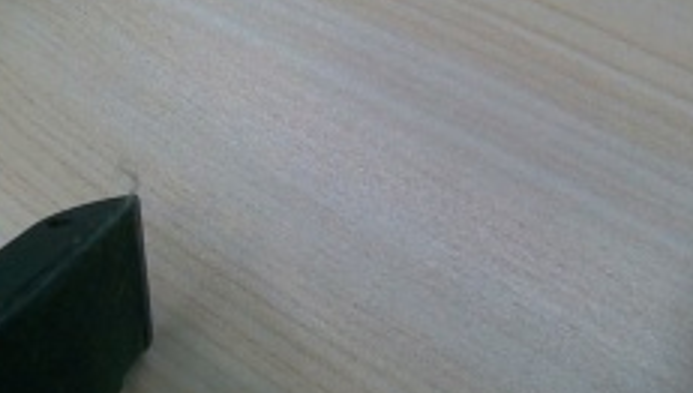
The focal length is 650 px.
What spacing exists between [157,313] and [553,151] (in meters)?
0.069

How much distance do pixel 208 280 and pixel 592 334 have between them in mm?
59

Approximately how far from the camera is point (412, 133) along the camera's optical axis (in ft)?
0.368

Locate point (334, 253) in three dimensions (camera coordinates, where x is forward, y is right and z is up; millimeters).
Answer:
(104, -2, -9)

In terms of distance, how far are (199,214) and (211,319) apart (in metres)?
0.018

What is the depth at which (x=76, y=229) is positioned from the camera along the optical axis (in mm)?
74

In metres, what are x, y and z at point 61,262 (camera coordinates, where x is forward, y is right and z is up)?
(0.068, -0.028, -0.007)

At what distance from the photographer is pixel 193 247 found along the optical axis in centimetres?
10.6

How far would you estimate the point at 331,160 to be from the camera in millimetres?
111

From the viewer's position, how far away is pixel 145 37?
124mm

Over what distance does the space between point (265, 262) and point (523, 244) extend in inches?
1.61

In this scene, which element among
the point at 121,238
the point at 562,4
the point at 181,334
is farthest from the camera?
the point at 562,4

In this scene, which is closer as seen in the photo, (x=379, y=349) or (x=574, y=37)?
(x=379, y=349)

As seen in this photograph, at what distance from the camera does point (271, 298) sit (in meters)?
0.102

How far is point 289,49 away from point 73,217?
0.056 metres

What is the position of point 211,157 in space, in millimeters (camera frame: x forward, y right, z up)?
(113, -23, 7)

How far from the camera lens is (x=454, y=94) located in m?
0.115

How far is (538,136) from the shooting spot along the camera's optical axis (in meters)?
0.110

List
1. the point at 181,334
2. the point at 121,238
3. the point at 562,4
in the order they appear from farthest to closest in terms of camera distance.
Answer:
the point at 562,4, the point at 181,334, the point at 121,238

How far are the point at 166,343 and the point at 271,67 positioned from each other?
51 millimetres

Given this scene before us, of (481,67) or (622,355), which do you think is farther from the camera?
(481,67)

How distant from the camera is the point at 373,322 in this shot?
0.325 ft

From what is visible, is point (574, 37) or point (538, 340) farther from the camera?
point (574, 37)
